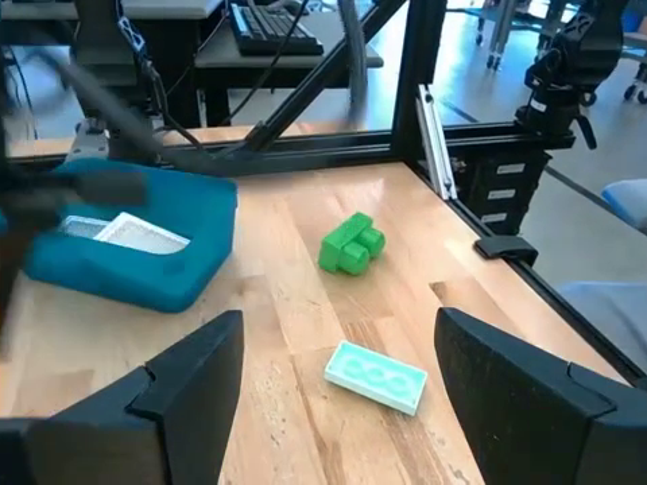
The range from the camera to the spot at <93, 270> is 335 millimeters.
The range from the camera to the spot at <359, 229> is 412 millimeters.
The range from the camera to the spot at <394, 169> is 597 millimeters.
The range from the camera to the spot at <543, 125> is 671 millimeters.
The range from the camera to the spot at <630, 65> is 3875 millimeters.
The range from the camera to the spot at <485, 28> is 5133 millimeters.
